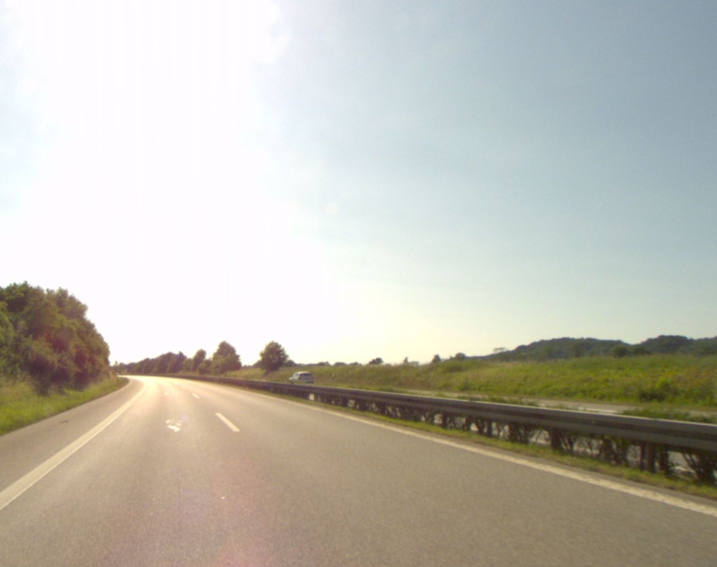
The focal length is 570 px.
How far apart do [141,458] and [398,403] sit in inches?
320

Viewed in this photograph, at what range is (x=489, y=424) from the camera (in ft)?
39.4

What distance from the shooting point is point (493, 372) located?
4944 centimetres

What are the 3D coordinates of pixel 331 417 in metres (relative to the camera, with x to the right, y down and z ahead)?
(-0.97, 4.29, 18.57)

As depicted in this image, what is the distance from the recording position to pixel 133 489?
710 cm

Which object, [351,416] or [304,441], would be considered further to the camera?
[351,416]

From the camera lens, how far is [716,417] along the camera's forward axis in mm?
24044

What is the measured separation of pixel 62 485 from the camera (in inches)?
284

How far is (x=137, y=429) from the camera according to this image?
14.7 m

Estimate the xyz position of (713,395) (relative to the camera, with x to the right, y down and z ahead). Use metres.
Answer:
(14.32, 5.14, 29.77)

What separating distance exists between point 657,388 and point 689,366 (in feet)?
11.9

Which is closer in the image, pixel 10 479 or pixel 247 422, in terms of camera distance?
pixel 10 479

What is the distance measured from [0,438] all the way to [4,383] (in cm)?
1645

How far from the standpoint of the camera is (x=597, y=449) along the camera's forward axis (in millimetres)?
10847

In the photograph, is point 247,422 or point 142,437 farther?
point 247,422

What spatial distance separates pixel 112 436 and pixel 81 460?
3.91 metres

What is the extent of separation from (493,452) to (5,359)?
94.6ft

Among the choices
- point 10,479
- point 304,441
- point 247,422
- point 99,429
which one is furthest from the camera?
point 247,422

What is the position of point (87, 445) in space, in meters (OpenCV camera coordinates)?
(-6.02, 3.54, 11.38)

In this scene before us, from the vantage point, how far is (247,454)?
418 inches

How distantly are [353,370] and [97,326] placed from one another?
3365cm

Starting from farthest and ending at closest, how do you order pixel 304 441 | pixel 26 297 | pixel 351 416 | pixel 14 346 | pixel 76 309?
pixel 76 309 → pixel 26 297 → pixel 14 346 → pixel 351 416 → pixel 304 441

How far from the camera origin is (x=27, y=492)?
689 centimetres
